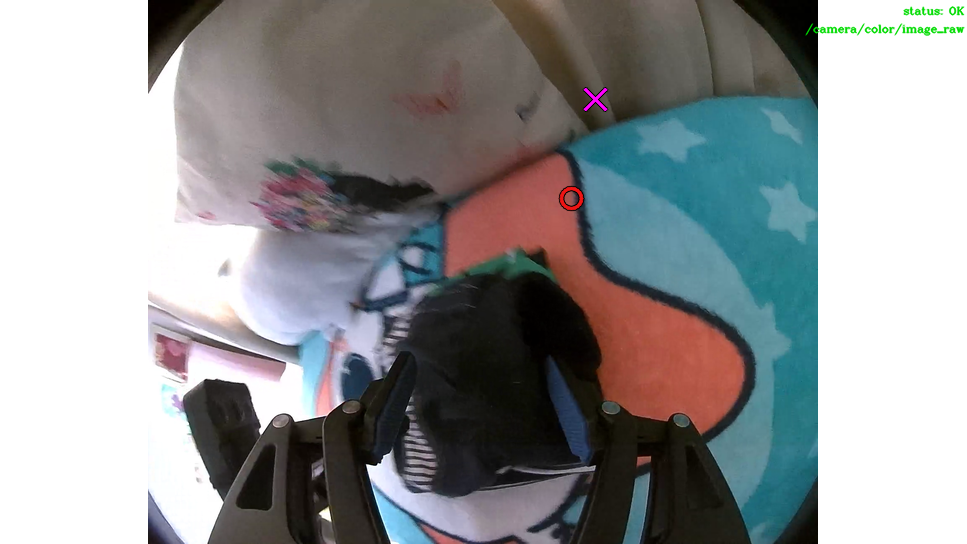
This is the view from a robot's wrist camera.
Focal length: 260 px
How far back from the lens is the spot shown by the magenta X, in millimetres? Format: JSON {"result_mm": 166}
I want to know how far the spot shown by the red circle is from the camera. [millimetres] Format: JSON {"result_mm": 177}
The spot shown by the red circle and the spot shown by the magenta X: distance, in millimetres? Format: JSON {"result_mm": 105}
